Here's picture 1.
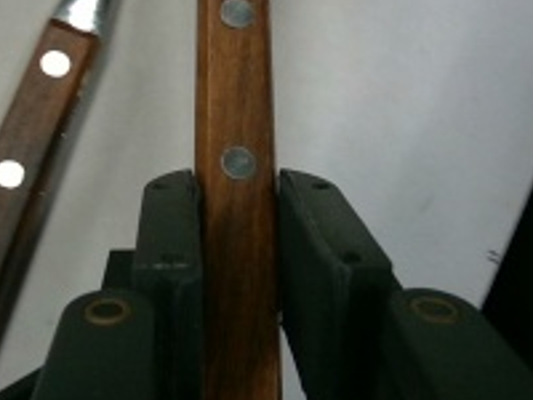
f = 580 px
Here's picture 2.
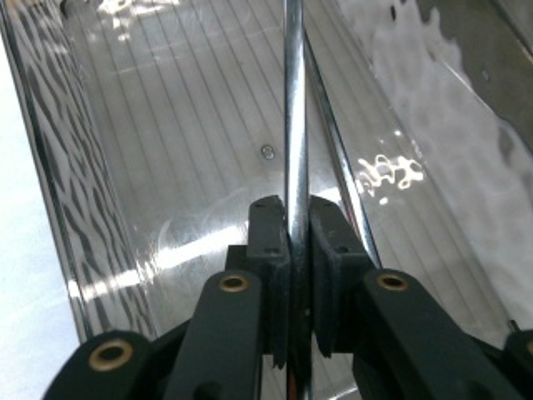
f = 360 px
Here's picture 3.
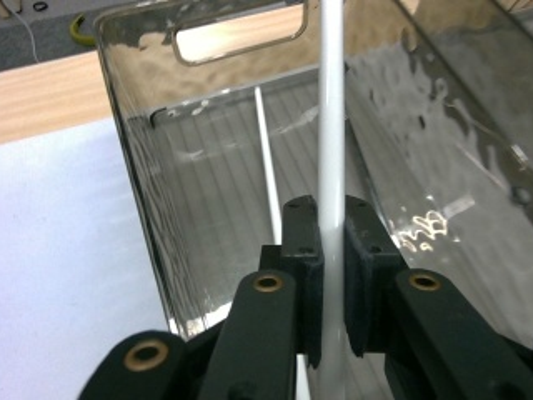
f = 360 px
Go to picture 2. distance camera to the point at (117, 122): 0.18 metres
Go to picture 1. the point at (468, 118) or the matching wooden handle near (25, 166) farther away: The point at (468, 118)
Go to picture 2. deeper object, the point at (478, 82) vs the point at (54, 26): The point at (54, 26)
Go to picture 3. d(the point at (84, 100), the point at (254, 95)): 0.13 metres
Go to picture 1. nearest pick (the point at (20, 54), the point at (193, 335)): The point at (193, 335)
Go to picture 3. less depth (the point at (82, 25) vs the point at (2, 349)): The point at (2, 349)
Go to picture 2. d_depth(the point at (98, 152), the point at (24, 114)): 0.07 metres
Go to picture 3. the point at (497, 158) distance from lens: 0.16 metres
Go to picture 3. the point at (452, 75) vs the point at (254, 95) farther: The point at (254, 95)
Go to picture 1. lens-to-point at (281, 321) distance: 0.09 metres
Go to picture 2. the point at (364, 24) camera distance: 0.19 metres
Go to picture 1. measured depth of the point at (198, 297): 0.07 metres
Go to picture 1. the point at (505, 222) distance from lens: 0.15 metres
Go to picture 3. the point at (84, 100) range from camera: 0.29 metres
